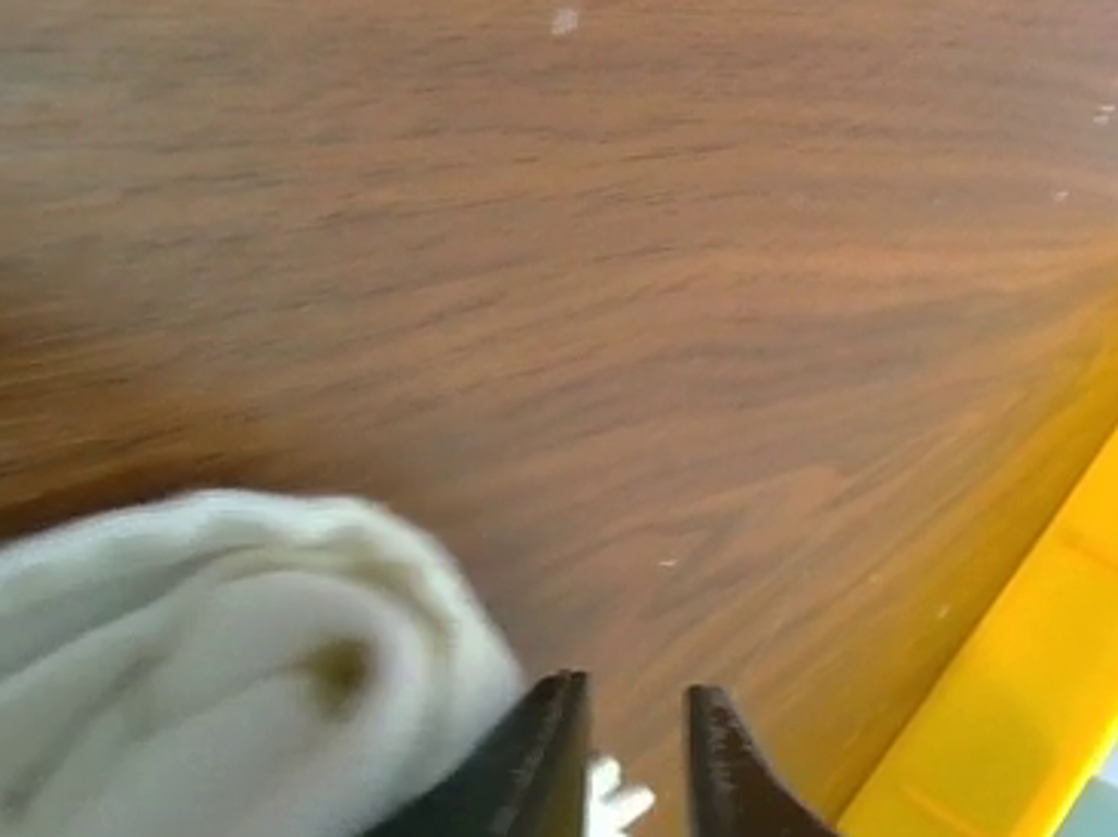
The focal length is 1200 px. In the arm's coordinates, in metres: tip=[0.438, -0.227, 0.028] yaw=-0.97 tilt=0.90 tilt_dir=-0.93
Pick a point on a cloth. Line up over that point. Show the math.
Cloth: pixel (138, 716)
Where the gripper would land: (528, 624)
Offset right in the picture ≈ -0.048 m
Offset up in the picture ≈ 0.045 m, ignoring height (the point only appears below the landing spot because of the viewpoint)
Picture right, in the arm's axes = (cos(yaw), sin(yaw)) = (cos(-0.97), sin(-0.97)) = (0.565, -0.825)
Picture up, in the arm's axes = (-sin(yaw), cos(yaw)) = (0.825, 0.565)
Move = offset right * picture right + offset up * picture up = -0.048 * (0.565, -0.825) + 0.045 * (0.825, 0.565) = (0.010, 0.065) m
Target = tip + move = (0.438, -0.227) + (0.010, 0.065) = (0.448, -0.162) m
Length of the move = sqrt(0.010^2 + 0.065^2) = 0.066 m
Already lined up (within 0.02 m)? 0.066 >= 0.02, so no
